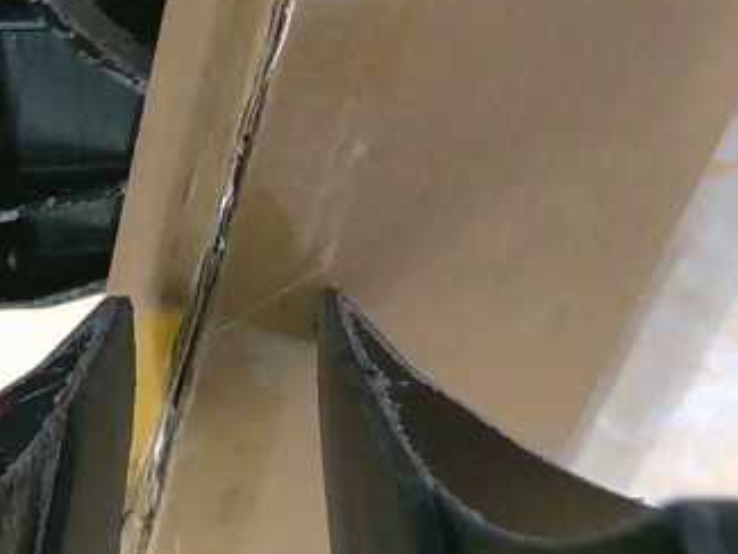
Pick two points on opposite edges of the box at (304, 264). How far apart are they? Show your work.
Real span ~ 10.5 cm
Endpoints: (123, 217), (617, 346)
Span in the image = sqrt((617 - 123)**2 + (346 - 217)**2) = 511 px
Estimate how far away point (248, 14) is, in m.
0.134
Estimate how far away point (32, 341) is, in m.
0.331
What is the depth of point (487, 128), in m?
0.145
